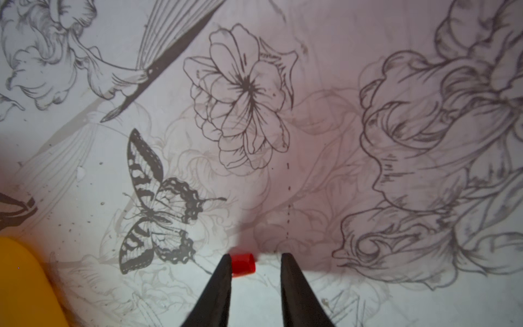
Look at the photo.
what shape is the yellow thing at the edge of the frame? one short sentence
The part in view has a smooth, curved edge.

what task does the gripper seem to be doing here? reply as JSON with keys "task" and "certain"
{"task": "picking up or placing a small block", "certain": false}

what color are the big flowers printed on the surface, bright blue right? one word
Gray

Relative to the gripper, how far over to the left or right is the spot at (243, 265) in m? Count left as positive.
0.008

